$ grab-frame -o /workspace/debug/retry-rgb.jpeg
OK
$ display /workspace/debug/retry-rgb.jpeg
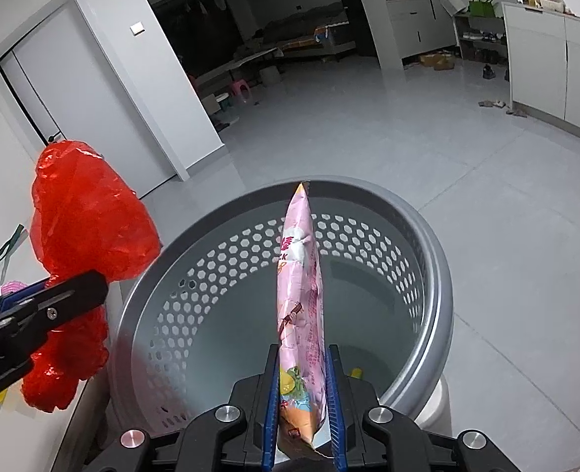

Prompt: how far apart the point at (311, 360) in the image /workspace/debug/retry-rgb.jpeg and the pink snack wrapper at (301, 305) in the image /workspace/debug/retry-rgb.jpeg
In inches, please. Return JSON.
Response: {"result_in": 0.8}

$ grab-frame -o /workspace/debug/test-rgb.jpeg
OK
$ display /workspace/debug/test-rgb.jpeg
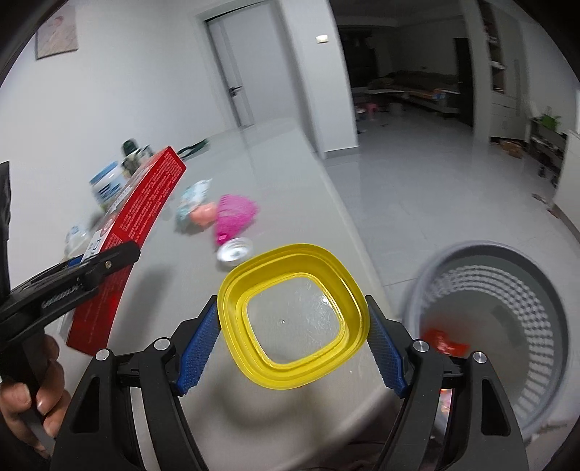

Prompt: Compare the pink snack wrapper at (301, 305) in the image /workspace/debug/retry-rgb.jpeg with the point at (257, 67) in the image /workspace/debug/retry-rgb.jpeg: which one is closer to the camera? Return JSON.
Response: {"result": "pink snack wrapper at (301, 305) in the image /workspace/debug/retry-rgb.jpeg"}

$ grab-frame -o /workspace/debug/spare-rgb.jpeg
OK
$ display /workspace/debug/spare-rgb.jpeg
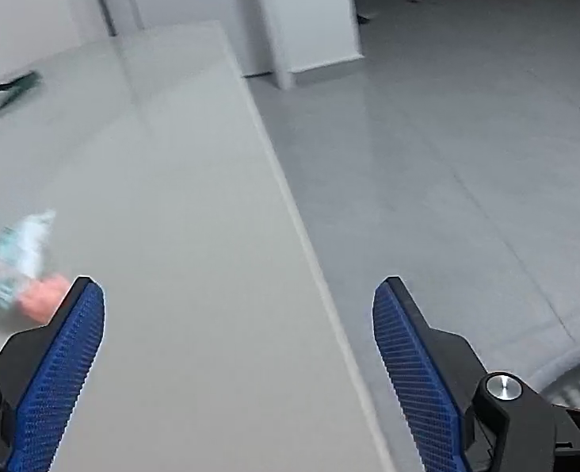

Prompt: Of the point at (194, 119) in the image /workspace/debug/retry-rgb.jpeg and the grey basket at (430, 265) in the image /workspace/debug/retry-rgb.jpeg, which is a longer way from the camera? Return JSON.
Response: {"result": "point at (194, 119) in the image /workspace/debug/retry-rgb.jpeg"}

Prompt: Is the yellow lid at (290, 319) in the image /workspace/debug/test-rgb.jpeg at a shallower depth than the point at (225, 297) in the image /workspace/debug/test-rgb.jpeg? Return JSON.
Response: {"result": false}

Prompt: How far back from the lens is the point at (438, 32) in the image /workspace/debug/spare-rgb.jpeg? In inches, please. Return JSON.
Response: {"result_in": 102.6}

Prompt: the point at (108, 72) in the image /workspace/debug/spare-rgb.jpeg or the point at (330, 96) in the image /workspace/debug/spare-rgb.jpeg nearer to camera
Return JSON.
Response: {"result": "point at (108, 72) in the image /workspace/debug/spare-rgb.jpeg"}

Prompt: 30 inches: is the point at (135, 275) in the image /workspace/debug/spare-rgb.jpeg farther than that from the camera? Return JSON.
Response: {"result": false}

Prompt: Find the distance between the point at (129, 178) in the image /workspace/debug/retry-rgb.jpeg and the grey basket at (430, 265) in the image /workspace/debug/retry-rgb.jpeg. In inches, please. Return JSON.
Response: {"result_in": 108.2}

